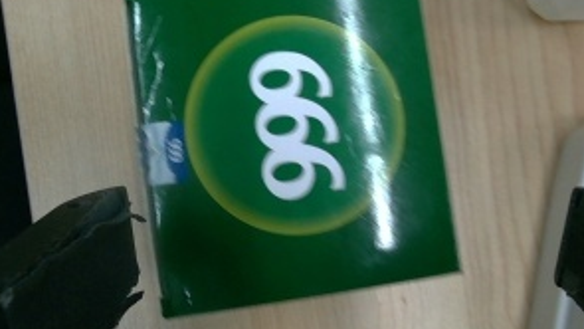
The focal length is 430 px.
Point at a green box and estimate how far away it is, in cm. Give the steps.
Pixel: (292, 151)
Edges: (144, 147), (434, 110)
Size in the image = √((434 − 144)² + (147 − 110)²) = 292 px
Actual size ≈ 7.3 cm
Distance from the camera = focal length × actual size ÷ size in the image = 430 × 7.3 ÷ 292 = 10.8 cm
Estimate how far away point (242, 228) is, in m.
0.105
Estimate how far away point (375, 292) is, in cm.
18.1
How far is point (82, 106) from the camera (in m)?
0.176
